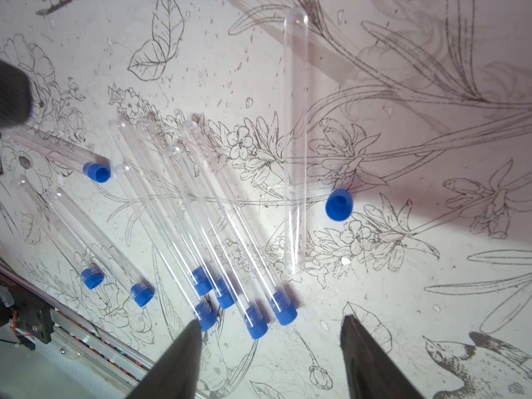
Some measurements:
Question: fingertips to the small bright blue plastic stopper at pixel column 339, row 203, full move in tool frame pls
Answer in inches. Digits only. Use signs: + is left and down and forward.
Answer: (-1.4, -1.1, 2.2)

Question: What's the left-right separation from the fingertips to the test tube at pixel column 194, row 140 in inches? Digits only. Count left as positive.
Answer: 2.4

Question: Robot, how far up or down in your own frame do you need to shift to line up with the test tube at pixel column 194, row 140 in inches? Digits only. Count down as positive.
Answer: -1.9

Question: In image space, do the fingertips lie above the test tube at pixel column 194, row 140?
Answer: no

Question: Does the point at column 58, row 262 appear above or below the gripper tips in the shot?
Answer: above

